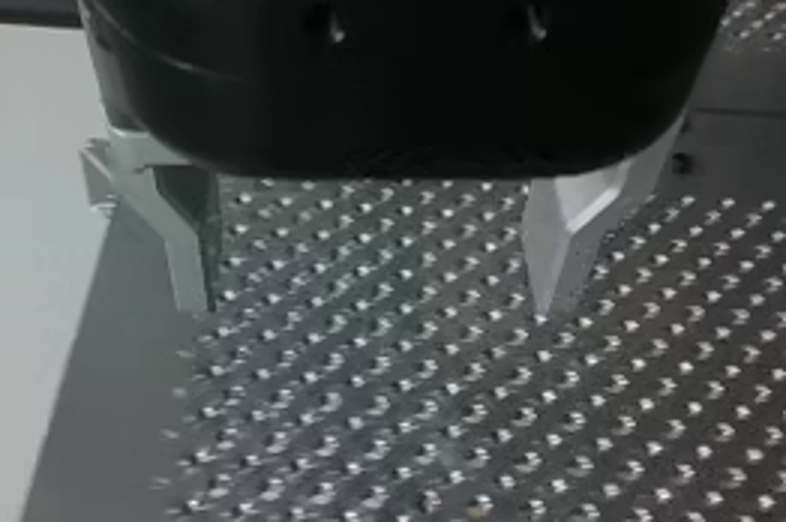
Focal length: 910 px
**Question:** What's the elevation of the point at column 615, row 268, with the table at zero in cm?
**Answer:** 0.0 centimeters

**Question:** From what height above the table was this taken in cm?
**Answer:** 33.3 centimeters

